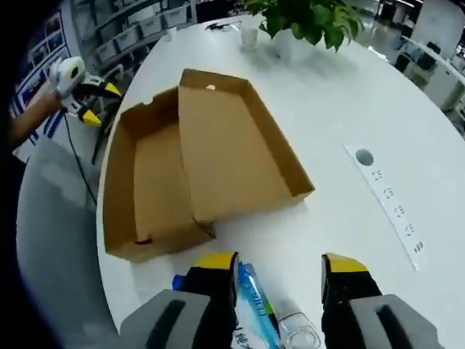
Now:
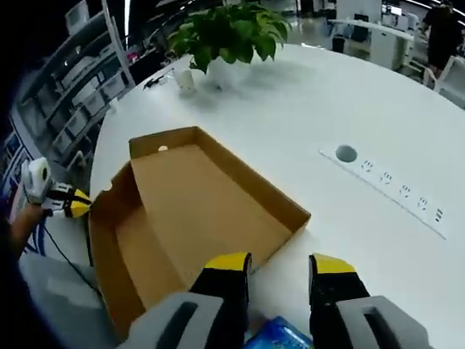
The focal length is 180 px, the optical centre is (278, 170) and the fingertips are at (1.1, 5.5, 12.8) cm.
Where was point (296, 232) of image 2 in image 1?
[295, 196]
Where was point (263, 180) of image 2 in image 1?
[287, 146]
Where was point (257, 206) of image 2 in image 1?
[272, 163]
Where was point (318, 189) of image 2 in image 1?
[329, 174]
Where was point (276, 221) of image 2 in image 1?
[282, 181]
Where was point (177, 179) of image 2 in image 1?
[216, 116]
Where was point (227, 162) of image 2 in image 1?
[263, 120]
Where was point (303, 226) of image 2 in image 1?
[303, 194]
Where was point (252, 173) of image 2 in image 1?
[281, 137]
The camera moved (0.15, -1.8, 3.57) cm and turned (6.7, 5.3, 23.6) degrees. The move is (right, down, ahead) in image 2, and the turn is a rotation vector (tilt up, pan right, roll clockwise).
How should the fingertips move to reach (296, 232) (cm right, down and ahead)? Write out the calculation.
In image 1: (295, 196)
Lens distortion: too large to triangulate
Depth ≈ 20.6 cm
Right of the camera ≈ 2.1 cm
Down from the camera ≈ 7.5 cm
Offset = (right, down, depth) - fingertips = (2.1, 7.5, 20.6) - (1.1, 5.5, 12.8) = (1.0, 2.0, 7.8) cm
Would closing now pinch that exact spot? no
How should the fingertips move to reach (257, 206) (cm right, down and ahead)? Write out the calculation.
In image 1: (272, 163)
Lens distortion: small
Without the rotation = (272, 163) rotated by (-6.7, -5.3, -23.6) degrees = (258, 190)
Parallax in y = 190 - 206 = -16 px
Pixels from centre = 190 - 170 = 20 px
Depth = (focal length × move down - pixels from centre × move ahead) / parallax = (180 × (-1.8) - 20 × 3.57) / (-16) = (-324 - 71.4) / (-16) = -395.4 / (-16) = 24.7 cm
Right of the camera ≈ -3.0 cm
Down from the camera ≈ 5.1 cm
Offset = (right, down, depth) - fingertips = (-3.0, 5.1, 24.7) - (1.1, 5.5, 12.8) = (-4.1, -0.4, 11.9) cm
Would closing now pinch that exact spot? no
